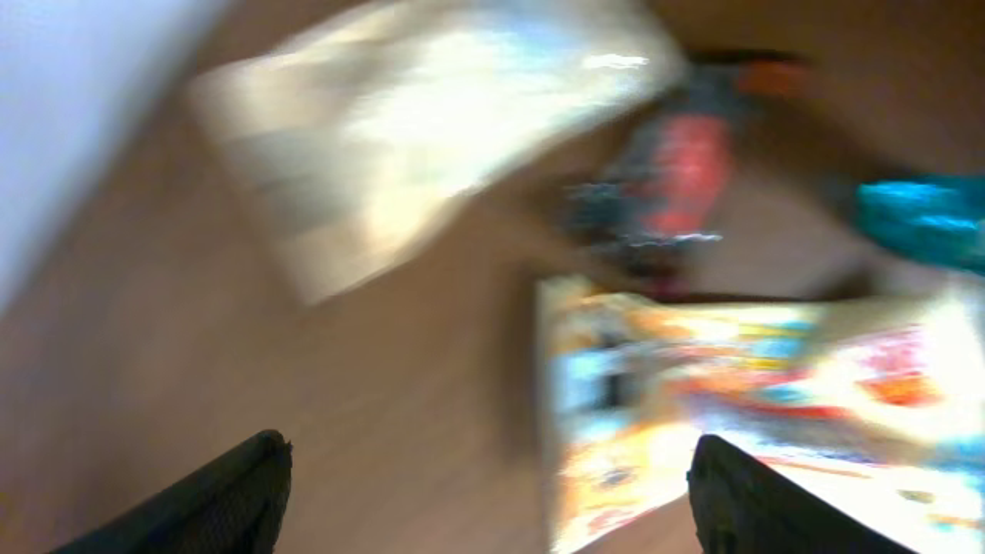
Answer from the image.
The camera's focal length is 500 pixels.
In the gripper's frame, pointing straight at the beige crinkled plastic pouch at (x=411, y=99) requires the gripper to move up.
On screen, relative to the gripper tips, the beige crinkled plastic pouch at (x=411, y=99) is higher.
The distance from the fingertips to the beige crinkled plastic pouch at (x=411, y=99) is 23.2 centimetres.
